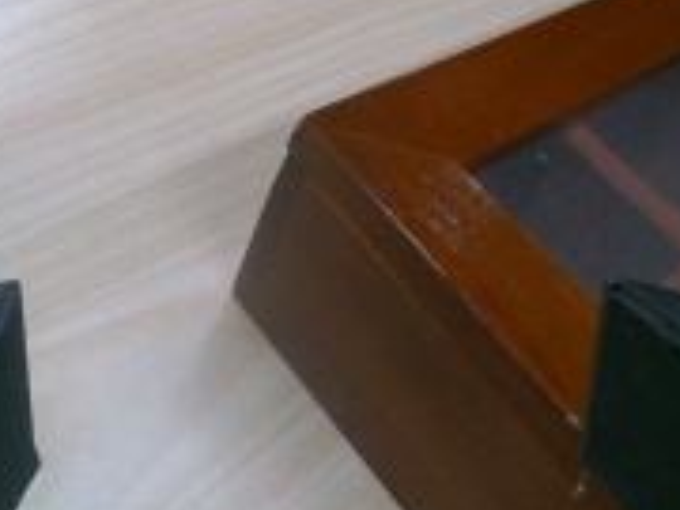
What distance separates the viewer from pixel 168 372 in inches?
7.32

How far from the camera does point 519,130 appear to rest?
183 millimetres

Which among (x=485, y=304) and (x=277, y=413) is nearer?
(x=485, y=304)

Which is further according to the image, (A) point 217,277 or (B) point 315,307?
(A) point 217,277

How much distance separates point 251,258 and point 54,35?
10.1 centimetres

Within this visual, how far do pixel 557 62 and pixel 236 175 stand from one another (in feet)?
0.284

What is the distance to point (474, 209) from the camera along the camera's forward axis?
0.164m

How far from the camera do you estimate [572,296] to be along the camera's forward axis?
0.156 m

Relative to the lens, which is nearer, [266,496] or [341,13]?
[266,496]

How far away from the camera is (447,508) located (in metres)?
0.175

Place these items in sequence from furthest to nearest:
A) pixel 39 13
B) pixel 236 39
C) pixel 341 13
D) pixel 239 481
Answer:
pixel 341 13 → pixel 236 39 → pixel 39 13 → pixel 239 481

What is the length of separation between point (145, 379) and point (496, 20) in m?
0.198

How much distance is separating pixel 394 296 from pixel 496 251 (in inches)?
0.82

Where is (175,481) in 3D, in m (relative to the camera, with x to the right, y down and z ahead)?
(-0.035, 0.049, 0.171)

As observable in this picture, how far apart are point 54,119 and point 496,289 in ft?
0.431

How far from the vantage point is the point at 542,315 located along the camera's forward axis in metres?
0.152

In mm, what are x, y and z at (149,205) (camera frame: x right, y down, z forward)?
(-50, -13, 211)

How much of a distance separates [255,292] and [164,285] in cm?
2.3

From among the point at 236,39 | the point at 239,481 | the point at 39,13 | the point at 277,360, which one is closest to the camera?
the point at 239,481

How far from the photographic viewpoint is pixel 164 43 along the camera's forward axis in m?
0.248

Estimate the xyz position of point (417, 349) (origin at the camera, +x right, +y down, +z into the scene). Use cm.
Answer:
(1.5, 1.9, 16.4)

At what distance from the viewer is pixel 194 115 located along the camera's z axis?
0.235 m

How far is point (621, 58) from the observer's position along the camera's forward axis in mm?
210
